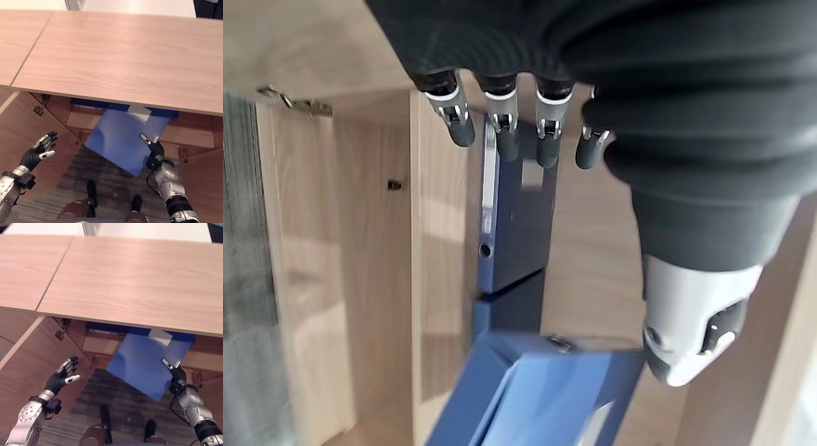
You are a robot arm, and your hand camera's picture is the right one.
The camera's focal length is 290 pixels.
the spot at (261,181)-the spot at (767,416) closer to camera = The spot at (767,416).
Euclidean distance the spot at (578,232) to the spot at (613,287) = 14.2 cm.
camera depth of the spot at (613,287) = 63.5 cm.
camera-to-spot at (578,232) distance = 65.3 cm.
